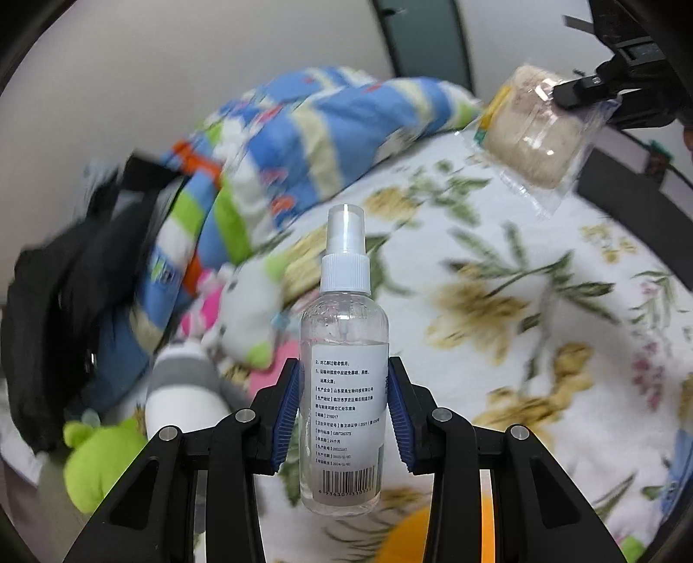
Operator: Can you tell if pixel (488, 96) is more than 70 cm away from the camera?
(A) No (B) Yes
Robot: B
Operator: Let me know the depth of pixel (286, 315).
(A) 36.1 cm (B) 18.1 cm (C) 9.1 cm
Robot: A
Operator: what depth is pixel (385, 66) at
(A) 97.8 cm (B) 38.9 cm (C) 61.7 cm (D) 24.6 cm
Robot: A
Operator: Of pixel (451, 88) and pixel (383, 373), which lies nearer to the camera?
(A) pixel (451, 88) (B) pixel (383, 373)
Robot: B
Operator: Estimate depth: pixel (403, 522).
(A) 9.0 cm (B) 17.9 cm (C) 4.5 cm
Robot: B
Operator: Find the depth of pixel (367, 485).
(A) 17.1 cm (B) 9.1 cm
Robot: B
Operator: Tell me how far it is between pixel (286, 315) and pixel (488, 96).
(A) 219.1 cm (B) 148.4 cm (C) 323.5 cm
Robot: A
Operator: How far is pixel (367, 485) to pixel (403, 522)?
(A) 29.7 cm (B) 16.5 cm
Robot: B
